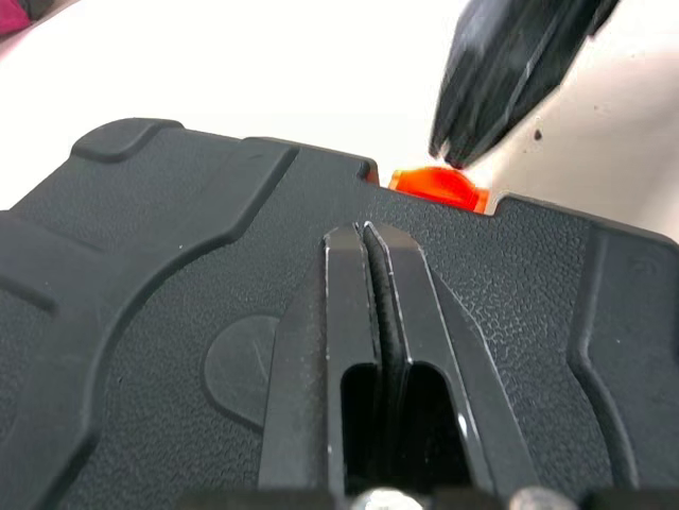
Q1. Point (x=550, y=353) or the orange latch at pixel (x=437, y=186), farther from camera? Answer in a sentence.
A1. Of the pair point (x=550, y=353) and the orange latch at pixel (x=437, y=186), the one farther out is the orange latch at pixel (x=437, y=186).

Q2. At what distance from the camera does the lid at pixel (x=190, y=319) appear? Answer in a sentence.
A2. In this image, the depth of the lid at pixel (x=190, y=319) is roughly 10.6 cm.

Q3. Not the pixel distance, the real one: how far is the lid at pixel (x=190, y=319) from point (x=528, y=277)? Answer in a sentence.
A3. The straight-line distance between the lid at pixel (x=190, y=319) and point (x=528, y=277) is 8.7 cm.

